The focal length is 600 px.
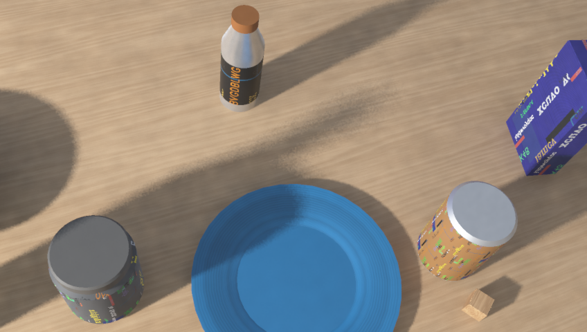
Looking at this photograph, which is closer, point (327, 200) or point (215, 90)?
point (327, 200)

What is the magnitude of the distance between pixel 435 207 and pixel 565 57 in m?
0.23

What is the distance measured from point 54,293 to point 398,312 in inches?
14.20

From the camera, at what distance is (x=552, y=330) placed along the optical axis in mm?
670

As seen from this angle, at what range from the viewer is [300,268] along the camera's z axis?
26.18 inches

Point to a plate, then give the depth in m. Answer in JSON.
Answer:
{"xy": [295, 265], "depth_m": 0.666}

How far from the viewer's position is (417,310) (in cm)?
66.2

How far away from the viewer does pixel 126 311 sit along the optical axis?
0.60 meters

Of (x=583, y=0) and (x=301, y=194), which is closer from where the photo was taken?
(x=301, y=194)

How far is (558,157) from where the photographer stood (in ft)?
2.41

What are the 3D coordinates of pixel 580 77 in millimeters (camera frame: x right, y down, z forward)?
(312, -96, 654)

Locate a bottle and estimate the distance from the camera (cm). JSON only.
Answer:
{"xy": [241, 60], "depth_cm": 67.8}

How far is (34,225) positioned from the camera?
2.152 feet

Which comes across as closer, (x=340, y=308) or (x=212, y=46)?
(x=340, y=308)

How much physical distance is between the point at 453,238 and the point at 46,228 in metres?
0.43

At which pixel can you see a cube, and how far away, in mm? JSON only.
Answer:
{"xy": [477, 305], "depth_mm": 650}

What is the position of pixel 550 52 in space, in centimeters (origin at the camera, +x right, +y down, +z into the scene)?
(38.0, -16.8, 88.8)

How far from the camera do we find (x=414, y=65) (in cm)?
84.1

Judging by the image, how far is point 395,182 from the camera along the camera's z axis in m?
0.74

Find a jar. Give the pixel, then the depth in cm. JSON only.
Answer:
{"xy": [96, 269], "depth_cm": 53.5}

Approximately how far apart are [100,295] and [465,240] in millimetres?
352
